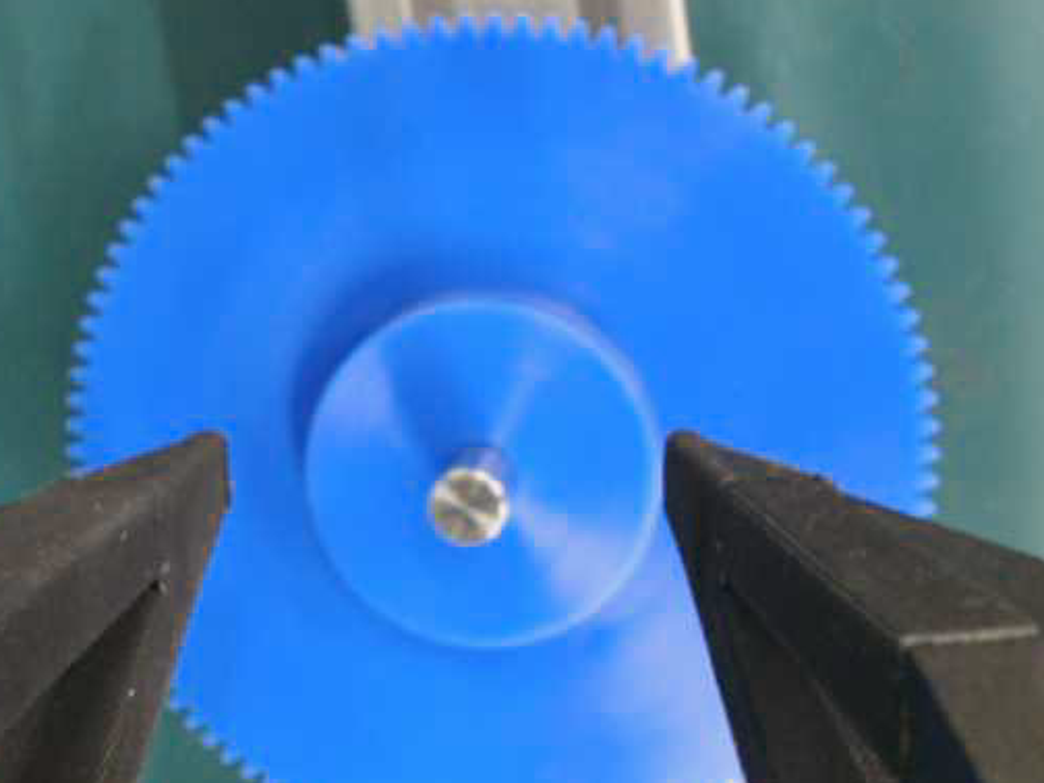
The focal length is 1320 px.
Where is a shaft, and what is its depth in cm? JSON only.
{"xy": [465, 504], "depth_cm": 19.9}
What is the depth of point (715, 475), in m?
0.14
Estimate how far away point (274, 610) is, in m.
0.23
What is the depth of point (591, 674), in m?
0.23
